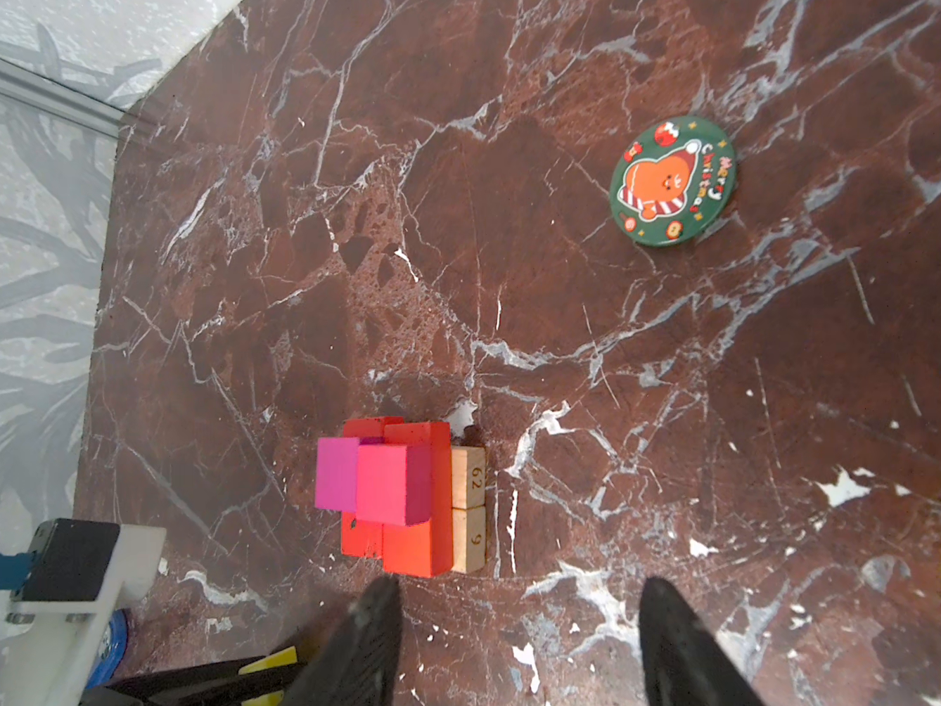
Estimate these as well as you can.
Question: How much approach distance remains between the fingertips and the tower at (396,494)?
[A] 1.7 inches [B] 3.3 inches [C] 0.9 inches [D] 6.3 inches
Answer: B

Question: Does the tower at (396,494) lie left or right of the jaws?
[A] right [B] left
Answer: B

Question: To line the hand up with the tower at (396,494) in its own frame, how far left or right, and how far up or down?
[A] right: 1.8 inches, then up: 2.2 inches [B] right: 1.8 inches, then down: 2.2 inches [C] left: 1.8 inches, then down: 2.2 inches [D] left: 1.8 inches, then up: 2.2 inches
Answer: C

